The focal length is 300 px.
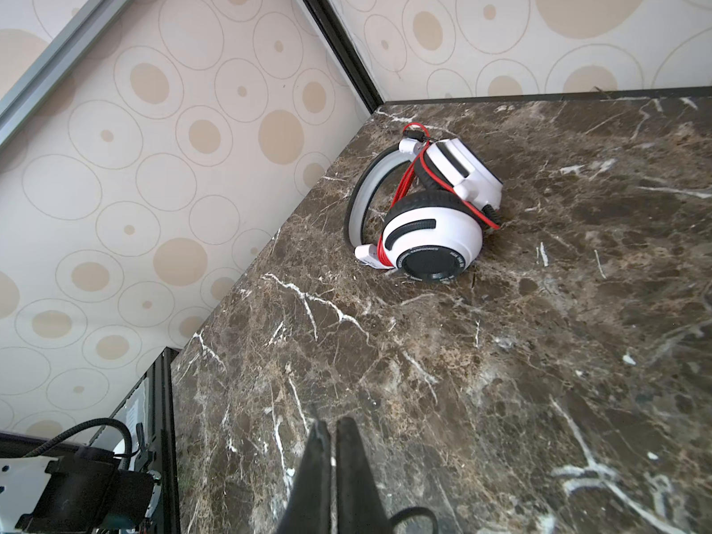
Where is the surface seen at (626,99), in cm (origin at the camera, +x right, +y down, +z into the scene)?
(28.5, -16.6, 33.7)

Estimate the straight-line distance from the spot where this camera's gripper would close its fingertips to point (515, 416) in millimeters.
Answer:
211

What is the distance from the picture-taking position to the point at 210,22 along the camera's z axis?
0.509 metres

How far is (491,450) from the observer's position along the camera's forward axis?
0.801ft

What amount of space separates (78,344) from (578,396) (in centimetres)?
80.5

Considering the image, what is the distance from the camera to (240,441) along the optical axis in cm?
39.5

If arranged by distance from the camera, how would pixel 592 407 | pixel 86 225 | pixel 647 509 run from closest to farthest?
pixel 647 509 < pixel 592 407 < pixel 86 225

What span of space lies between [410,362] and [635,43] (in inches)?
15.40

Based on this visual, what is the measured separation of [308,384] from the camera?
380 mm

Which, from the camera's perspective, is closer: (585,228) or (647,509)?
(647,509)

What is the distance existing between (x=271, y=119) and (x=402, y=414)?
1.911 feet

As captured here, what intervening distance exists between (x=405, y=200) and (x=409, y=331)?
13.4 centimetres

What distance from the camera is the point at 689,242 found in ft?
0.803

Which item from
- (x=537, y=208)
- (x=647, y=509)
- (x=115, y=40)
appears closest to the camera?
(x=647, y=509)

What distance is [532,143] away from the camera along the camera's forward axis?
1.231 ft

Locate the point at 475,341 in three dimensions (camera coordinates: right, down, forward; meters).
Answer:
(0.111, 0.066, 0.294)

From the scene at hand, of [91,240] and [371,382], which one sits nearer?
[371,382]

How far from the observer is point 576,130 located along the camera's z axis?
35.1 centimetres

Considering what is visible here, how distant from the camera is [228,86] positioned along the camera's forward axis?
558 millimetres

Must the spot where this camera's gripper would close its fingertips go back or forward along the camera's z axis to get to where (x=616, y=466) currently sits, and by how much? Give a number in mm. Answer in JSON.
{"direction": "forward", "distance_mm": 111}

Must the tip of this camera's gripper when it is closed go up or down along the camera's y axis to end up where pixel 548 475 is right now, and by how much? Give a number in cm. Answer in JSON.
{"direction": "down", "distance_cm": 8.6}

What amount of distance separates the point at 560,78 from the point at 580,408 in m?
0.386

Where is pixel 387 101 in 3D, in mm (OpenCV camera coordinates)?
(71, -360, 697)

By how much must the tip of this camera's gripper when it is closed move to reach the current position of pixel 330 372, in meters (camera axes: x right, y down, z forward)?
(-0.025, 0.072, 0.274)

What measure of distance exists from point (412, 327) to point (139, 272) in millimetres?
568

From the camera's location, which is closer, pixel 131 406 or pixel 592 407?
pixel 592 407

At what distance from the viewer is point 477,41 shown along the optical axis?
0.445 meters
